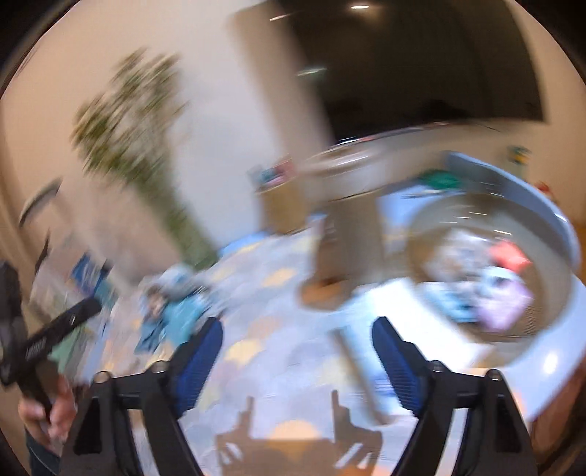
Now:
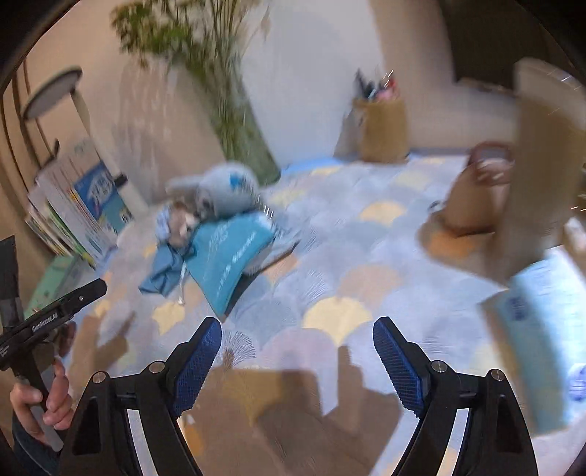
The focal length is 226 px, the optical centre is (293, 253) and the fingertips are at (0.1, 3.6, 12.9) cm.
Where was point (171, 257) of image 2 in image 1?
[153, 326]
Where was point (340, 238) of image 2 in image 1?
[250, 301]
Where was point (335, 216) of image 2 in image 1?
[249, 286]
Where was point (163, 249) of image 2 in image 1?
[147, 321]
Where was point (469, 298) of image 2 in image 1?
[322, 329]
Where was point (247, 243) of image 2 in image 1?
[191, 315]
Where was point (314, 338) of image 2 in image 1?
[230, 365]
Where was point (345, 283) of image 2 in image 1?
[249, 331]
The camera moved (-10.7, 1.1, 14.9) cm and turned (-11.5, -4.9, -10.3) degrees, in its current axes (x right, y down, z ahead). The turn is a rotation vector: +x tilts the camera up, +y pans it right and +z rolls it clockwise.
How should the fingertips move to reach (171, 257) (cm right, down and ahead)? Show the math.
Match in image 1: (153, 326)
Lens distortion: too large to triangulate
Depth: about 23.7 cm
Right of the camera: about -14.3 cm
Down from the camera: about 0.5 cm
Offset = (right, down, depth) - fingertips = (-14.3, 0.5, 23.7) - (0.1, 3.6, 12.9) = (-14.4, -3.1, 10.8) cm
Would the fingertips close on that exact spot? no
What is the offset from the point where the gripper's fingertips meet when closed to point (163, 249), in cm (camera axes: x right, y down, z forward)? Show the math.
Match in image 1: (147, 321)
Lens distortion: too large to triangulate
Depth: about 24.5 cm
Right of the camera: about -15.9 cm
Down from the camera: about -0.5 cm
Offset = (right, down, depth) - fingertips = (-15.9, -0.5, 24.5) - (0.1, 3.6, 12.9) = (-16.0, -4.1, 11.6) cm
Would the fingertips close on that exact spot? no
